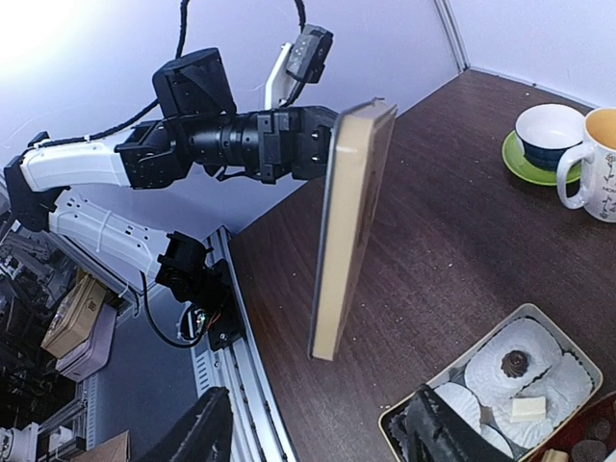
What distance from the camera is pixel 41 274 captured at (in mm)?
965

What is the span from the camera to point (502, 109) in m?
0.52

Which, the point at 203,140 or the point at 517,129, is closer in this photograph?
the point at 203,140

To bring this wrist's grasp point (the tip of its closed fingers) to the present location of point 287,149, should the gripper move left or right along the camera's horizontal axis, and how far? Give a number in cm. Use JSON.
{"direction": "left", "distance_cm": 2.3}

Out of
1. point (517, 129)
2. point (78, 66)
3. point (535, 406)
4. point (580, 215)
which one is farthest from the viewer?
point (78, 66)

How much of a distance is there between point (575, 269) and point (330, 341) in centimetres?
33.6

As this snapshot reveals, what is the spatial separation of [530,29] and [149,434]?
3.331 ft

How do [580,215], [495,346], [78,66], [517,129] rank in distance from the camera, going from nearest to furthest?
[495,346] < [580,215] < [517,129] < [78,66]

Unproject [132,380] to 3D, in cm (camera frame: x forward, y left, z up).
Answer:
(54.3, 36.5, -30.8)

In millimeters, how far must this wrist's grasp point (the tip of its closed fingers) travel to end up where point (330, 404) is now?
303

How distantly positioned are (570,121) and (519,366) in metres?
0.35

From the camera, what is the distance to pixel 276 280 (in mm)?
538

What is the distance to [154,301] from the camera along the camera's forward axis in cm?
67.9

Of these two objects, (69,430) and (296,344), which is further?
(69,430)

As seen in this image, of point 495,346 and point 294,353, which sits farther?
point 294,353

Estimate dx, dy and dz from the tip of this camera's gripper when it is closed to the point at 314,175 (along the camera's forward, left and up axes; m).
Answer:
(0.199, 0.000, 0.102)

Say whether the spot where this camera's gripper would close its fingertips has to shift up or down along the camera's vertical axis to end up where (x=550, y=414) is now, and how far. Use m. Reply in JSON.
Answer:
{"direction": "down", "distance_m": 0.119}

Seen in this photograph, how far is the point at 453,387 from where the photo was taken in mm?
288

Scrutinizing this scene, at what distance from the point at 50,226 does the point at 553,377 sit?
0.66 metres

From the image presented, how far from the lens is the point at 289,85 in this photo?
28.1cm

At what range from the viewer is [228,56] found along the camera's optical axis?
0.54 meters

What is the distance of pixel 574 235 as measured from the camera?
31.7cm

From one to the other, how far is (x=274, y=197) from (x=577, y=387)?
0.65m

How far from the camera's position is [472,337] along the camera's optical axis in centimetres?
32.0

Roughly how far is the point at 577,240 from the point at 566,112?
195 millimetres

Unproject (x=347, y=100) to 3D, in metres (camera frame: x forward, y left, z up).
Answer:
(0.673, -0.077, 0.278)

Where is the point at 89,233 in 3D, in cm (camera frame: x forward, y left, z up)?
(40.5, 33.1, -0.7)
